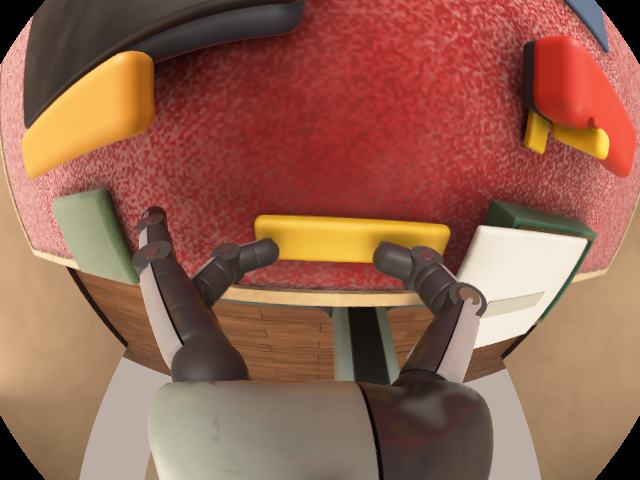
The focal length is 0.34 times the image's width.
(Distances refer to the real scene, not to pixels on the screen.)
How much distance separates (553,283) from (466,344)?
0.185 meters

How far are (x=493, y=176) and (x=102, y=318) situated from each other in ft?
11.195

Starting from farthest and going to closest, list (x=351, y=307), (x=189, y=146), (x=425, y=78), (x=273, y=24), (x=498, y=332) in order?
1. (x=351, y=307)
2. (x=498, y=332)
3. (x=189, y=146)
4. (x=425, y=78)
5. (x=273, y=24)

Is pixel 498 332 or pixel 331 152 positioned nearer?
pixel 331 152

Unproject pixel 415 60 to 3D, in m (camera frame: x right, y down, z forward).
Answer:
(0.052, -0.097, 0.083)

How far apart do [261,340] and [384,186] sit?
177.3 cm

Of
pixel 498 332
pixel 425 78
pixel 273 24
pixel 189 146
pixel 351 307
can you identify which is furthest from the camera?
pixel 351 307

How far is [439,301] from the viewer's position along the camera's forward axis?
0.088 m

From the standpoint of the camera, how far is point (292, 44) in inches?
3.19

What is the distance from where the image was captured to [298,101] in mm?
99

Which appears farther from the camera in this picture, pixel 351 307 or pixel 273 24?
pixel 351 307

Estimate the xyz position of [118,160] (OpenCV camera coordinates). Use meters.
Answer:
(-0.152, -0.060, 0.109)

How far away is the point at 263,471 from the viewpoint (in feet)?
0.054

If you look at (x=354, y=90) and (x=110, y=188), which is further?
(x=110, y=188)

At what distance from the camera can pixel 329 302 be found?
17.5 cm

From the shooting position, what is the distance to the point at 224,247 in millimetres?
109

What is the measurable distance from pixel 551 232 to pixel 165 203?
0.298 m

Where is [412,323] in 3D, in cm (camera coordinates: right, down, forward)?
(69.6, 62.8, 147.3)

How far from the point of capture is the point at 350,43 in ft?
0.264

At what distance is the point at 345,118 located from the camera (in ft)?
0.341

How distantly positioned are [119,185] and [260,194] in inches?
4.91

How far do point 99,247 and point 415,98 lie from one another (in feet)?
0.897

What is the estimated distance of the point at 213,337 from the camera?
4.4 centimetres
